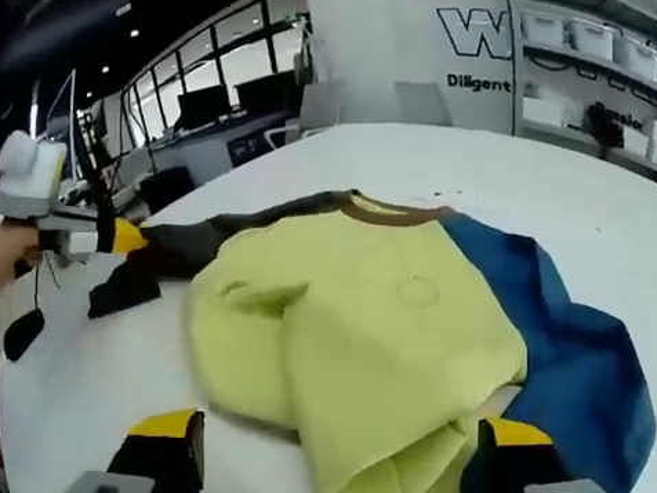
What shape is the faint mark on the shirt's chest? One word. Circle
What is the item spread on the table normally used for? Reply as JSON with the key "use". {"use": "wearing on the upper body"}
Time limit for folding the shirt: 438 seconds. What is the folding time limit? 438 seconds
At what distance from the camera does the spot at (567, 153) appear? 0.573 meters
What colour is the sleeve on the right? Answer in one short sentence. The sleeve on the right is blue.
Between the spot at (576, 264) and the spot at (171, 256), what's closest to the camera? The spot at (576, 264)
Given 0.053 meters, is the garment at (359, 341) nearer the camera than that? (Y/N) N
